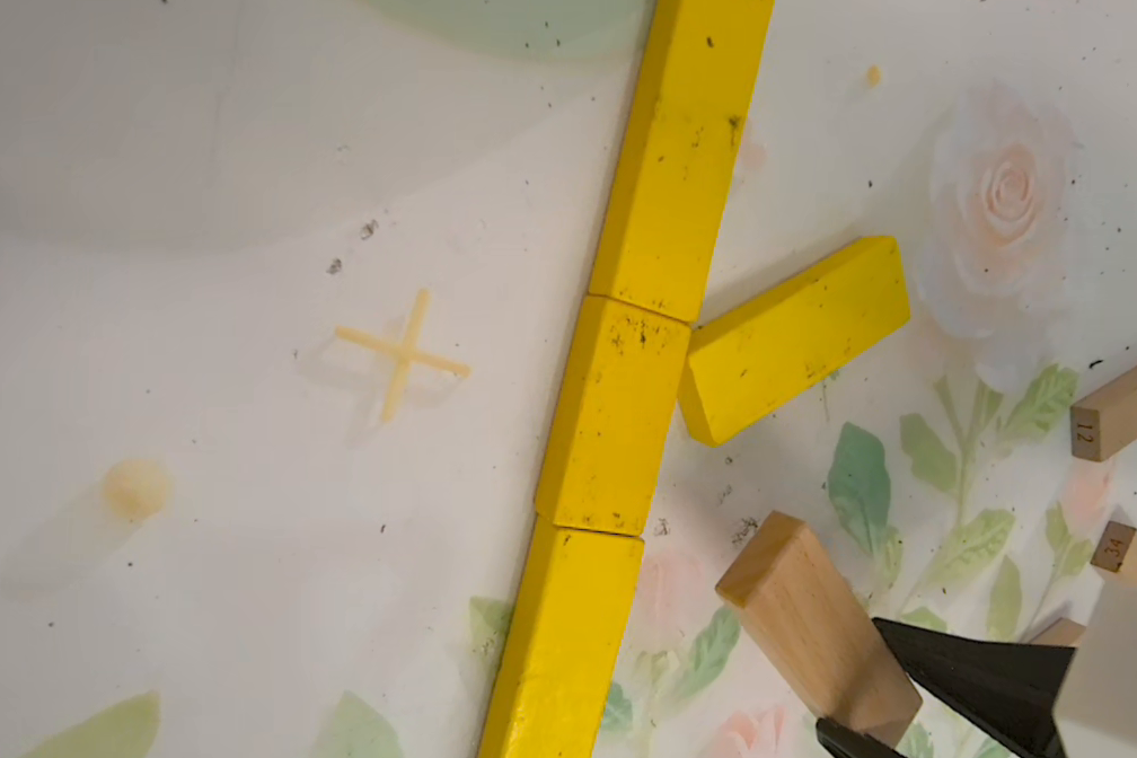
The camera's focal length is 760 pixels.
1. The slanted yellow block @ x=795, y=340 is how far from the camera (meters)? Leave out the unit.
0.239
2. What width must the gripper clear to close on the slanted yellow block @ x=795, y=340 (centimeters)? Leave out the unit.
3.4
